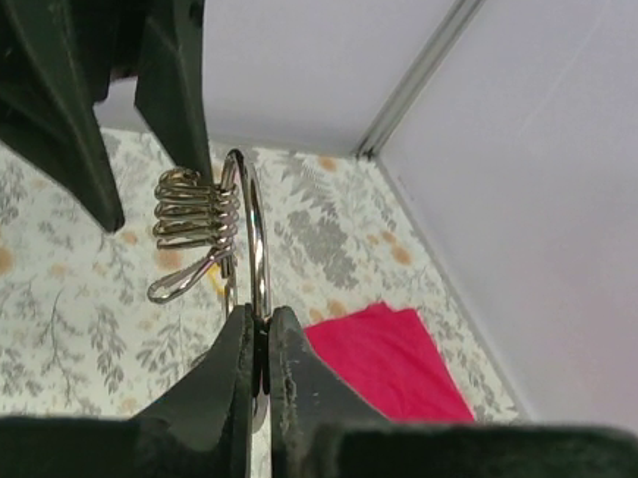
(1) Estimate how far from the lens pixel (x=418, y=120) is. Answer in centimetres.
Solution: 107.2 centimeters
(2) Calculate the distance from pixel (x=228, y=405) to pixel (x=418, y=120). Answer in centimetres.
Solution: 103.6 centimeters
(3) Camera distance of pixel (x=464, y=35) in centimetres?
Solution: 98.8 centimeters
(4) How far is pixel (x=559, y=52) from me, looking through this camera in centimetres?
Solution: 84.6 centimeters
(5) Say the depth of pixel (x=427, y=115). Answer in centimetres.
Solution: 105.4 centimeters
(6) What's the z-distance of pixel (x=228, y=405) from the camera in centimetres?
Solution: 8.2 centimeters
(7) How far is pixel (x=276, y=270) from me, looking through this camera in centimetres?
Solution: 79.2 centimeters
